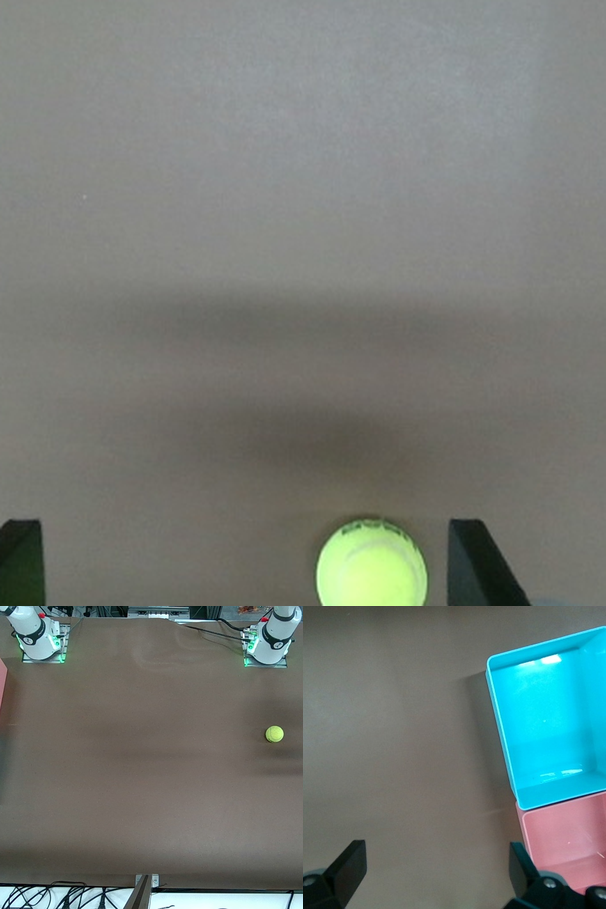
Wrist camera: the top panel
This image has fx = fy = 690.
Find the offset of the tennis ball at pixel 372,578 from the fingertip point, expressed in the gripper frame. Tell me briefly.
Head 5.7 cm to the right, 13.2 cm down and 21.5 cm forward.
